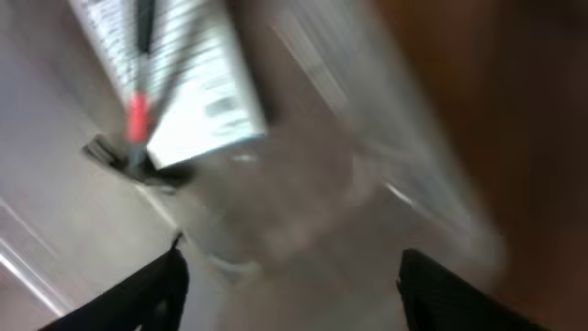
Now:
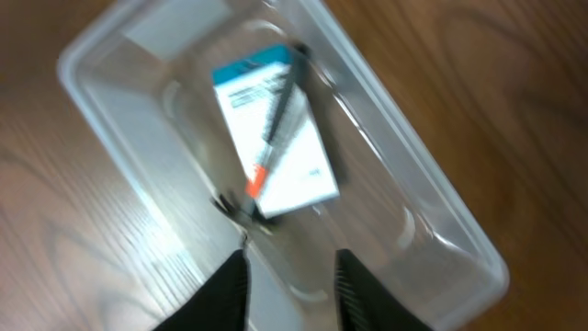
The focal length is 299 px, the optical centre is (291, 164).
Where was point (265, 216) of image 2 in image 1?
[161, 166]
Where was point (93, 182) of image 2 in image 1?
out of view
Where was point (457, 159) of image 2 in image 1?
[429, 85]
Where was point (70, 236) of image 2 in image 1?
out of view
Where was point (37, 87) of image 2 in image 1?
out of view
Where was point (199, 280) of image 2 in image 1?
[86, 253]
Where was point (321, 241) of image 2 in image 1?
[246, 197]
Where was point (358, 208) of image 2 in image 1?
[296, 153]
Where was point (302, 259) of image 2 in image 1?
[223, 221]
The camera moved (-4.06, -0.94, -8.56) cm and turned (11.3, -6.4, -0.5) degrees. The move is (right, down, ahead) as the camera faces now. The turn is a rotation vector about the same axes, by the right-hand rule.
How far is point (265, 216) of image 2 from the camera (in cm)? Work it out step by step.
Match in image 1: (161, 166)
Lens distortion: small
Corrected for the turn = (161, 166) rotated by (-11.3, 6.4, 0.5) degrees = (197, 224)
Shift in x = 197 - 265 = -68 px
Pixels from centre = 197 - 291 = -94 px
Depth = (focal length * move right - pixels from centre * move ahead) / shift = (299 * (-4.06) - (-94) * (-8.56)) / (-68) = (-1213.94 - 804.64) / (-68) = -2018.58 / (-68) = 29.7 cm
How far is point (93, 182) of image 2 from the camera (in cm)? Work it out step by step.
Match in image 1: out of view, so can't triangulate
Depth ≈ 32.9 cm
